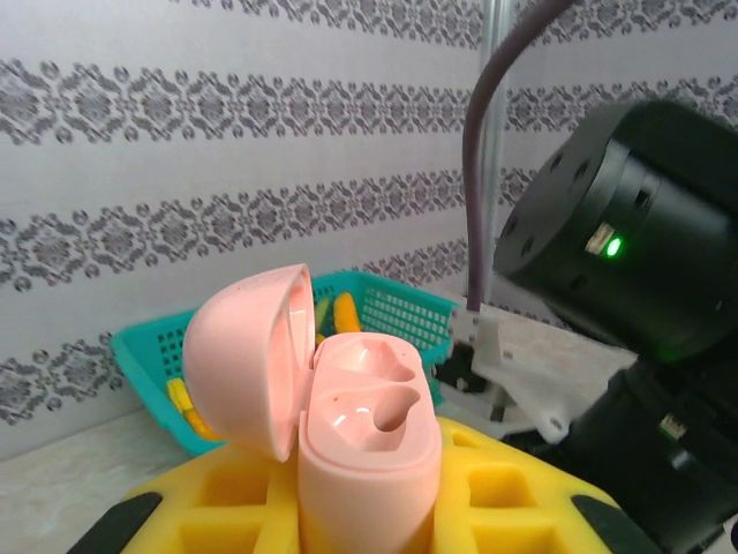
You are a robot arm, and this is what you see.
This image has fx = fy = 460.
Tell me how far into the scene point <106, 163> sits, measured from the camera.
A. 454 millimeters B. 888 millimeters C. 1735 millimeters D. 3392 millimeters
A
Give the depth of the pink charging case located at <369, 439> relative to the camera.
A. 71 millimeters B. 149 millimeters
A
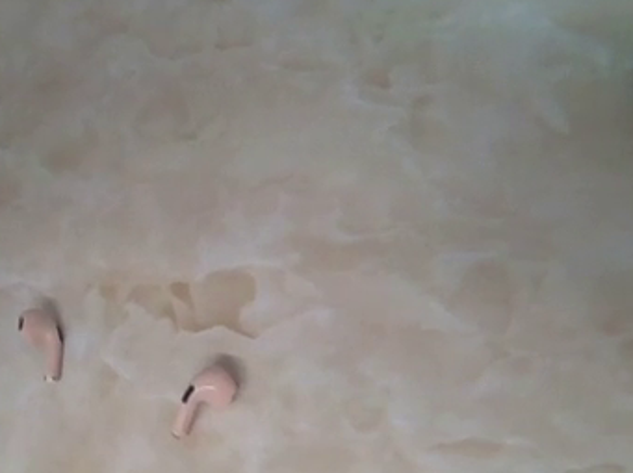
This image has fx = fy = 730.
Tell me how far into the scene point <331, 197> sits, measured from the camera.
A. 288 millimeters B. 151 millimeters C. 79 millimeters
A
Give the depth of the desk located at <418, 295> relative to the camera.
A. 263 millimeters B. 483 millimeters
A
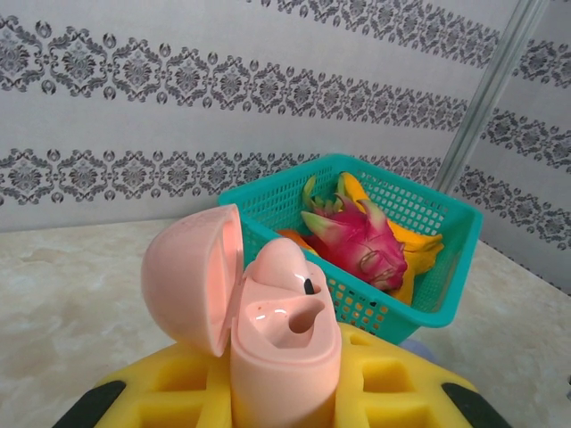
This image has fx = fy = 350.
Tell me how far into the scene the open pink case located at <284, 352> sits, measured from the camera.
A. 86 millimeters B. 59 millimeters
B
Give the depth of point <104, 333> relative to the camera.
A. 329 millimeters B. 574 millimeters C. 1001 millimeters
A
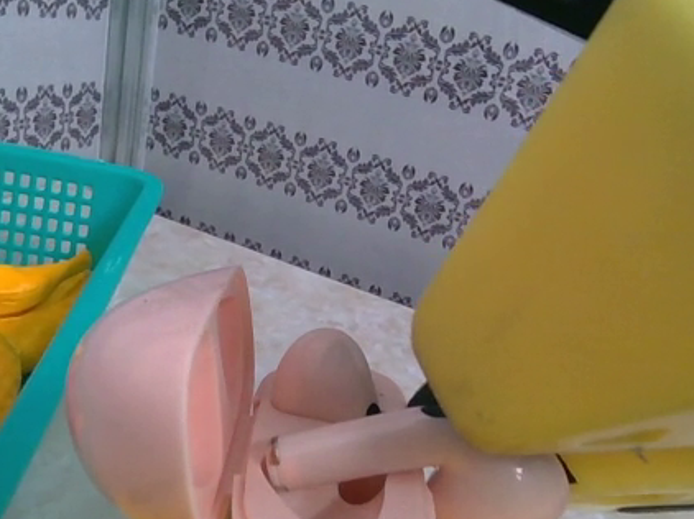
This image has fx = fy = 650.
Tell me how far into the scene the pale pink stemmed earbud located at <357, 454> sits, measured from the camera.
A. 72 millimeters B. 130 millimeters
A
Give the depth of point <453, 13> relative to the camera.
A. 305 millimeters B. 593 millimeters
B
